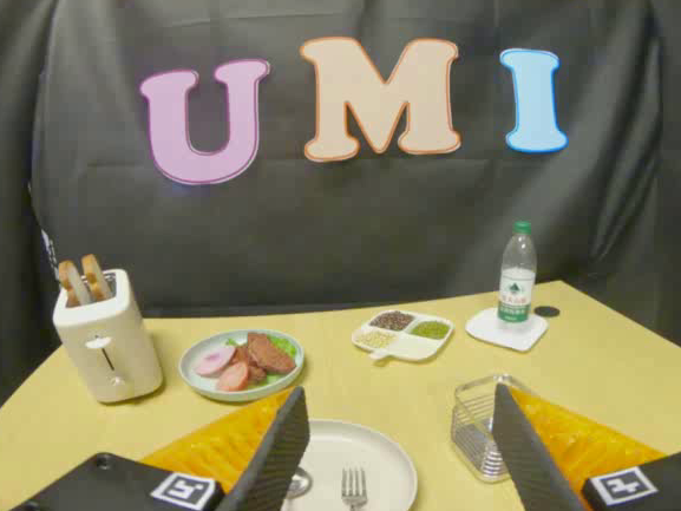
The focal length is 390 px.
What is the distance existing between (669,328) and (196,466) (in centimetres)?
115.6

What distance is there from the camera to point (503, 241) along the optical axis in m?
0.901

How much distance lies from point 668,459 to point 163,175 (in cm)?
94.3

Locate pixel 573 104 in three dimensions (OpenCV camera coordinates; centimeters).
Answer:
(58.2, -44.9, 79.1)

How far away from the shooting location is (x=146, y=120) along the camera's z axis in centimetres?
77.6

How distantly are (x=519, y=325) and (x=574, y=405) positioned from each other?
258 millimetres

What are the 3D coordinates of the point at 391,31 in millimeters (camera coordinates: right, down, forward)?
(93, -584, 737)

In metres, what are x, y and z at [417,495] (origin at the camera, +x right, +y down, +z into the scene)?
(0.065, 0.284, 0.320)

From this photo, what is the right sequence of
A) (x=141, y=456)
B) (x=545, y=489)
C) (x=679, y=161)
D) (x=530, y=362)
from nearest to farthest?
(x=545, y=489), (x=141, y=456), (x=530, y=362), (x=679, y=161)

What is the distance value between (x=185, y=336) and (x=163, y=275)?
0.713 ft

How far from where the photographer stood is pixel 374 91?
78.5 cm

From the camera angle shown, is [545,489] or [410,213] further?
[410,213]

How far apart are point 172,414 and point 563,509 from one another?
557 mm

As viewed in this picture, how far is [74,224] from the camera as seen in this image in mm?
827

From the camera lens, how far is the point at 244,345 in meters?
0.647

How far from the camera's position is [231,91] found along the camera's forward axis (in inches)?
30.36

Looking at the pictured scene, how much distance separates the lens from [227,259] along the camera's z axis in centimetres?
88.1

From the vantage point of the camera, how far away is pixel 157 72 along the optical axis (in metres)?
0.743

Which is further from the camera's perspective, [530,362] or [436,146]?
[436,146]

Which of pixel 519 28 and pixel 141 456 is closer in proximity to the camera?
pixel 141 456

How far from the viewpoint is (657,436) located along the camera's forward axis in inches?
11.80

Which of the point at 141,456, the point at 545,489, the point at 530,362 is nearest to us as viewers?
the point at 545,489

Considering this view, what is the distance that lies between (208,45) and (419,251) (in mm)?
760
